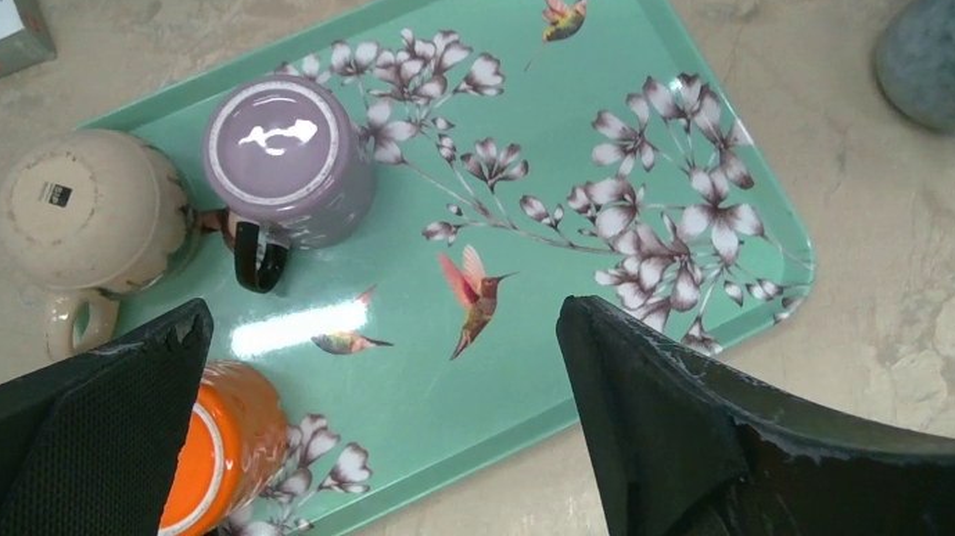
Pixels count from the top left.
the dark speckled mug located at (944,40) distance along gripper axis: 0.226 m
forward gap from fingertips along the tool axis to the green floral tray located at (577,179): 0.203 m
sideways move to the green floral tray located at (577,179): 0.107 m to the right
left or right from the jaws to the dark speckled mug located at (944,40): right
